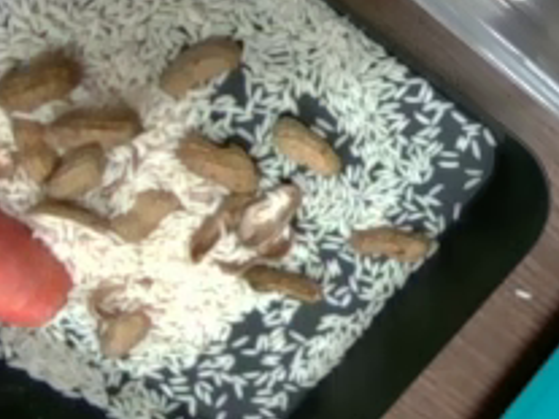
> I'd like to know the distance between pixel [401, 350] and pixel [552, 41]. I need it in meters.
0.12 m.
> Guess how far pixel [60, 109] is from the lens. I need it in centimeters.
29 cm.
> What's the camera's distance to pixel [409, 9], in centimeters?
28 cm.
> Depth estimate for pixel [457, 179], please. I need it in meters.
0.30 m.
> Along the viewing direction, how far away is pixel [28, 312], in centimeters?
31 cm.
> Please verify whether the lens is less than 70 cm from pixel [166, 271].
Yes.
